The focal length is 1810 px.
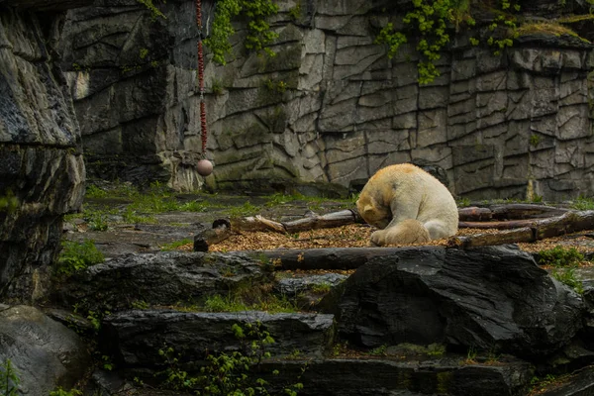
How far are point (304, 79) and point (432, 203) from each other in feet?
102

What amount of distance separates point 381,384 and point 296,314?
1.39 m

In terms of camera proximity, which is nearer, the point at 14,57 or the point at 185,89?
the point at 14,57

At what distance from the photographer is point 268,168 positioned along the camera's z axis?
5153 centimetres

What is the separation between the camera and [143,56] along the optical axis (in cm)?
4362

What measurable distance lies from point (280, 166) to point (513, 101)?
8023mm

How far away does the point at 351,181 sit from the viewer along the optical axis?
1901 inches

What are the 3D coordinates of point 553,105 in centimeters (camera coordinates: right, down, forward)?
(781, -281, 5497)

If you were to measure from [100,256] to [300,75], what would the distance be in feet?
119

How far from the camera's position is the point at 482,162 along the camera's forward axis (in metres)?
56.0

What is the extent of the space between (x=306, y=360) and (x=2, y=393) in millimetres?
2944

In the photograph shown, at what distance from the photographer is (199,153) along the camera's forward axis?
4737cm

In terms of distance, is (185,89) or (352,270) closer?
(352,270)

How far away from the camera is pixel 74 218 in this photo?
28484 millimetres

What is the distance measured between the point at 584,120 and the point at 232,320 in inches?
1665

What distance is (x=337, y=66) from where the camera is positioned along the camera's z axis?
2186 inches

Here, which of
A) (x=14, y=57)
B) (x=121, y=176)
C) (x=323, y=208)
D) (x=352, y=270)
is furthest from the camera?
(x=121, y=176)

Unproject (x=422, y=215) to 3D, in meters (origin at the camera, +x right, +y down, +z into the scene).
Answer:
(1.57, 0.22, 22.61)

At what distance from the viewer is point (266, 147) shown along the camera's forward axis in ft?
170

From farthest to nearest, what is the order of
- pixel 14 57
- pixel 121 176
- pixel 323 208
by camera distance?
pixel 121 176 > pixel 323 208 > pixel 14 57

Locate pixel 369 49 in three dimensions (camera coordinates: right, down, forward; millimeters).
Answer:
(2266, -4610, 56312)

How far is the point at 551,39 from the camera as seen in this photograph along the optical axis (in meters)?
53.5

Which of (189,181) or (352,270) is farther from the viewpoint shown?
(189,181)
